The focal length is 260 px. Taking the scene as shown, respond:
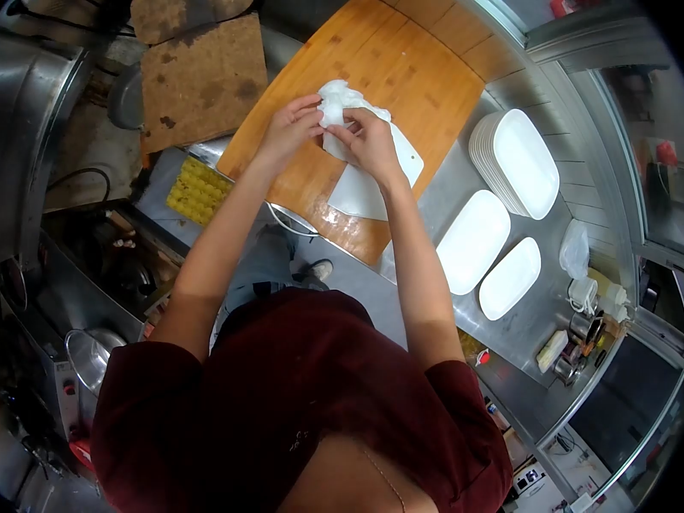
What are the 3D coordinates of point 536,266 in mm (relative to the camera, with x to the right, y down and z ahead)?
(534, 28, 575)

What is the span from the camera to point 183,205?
1.137 metres

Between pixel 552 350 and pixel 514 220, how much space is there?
611mm

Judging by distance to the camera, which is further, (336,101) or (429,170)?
(429,170)

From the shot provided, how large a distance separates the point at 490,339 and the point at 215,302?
0.701 metres

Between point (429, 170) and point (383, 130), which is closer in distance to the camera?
point (383, 130)

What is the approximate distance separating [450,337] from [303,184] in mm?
332

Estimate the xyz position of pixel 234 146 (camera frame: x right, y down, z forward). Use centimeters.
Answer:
(-18.3, -18.9, 39.7)

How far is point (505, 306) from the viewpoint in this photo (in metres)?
0.589

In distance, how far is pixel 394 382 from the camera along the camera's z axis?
226 millimetres

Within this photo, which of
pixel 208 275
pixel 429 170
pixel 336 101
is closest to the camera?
pixel 208 275

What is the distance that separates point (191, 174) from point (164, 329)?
1.147 metres

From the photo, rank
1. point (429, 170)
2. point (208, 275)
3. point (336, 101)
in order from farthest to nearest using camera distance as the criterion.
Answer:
point (429, 170), point (336, 101), point (208, 275)

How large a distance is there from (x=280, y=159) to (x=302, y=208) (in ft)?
0.453

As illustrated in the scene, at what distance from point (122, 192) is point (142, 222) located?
0.226 metres

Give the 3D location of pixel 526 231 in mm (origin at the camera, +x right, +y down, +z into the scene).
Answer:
(491, -64, 567)

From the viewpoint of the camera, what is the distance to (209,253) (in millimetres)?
295

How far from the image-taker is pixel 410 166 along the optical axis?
0.453 m

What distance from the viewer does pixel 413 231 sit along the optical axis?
0.335m

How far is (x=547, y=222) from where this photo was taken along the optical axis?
586 millimetres

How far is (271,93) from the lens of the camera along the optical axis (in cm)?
38.1

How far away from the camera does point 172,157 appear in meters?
1.062
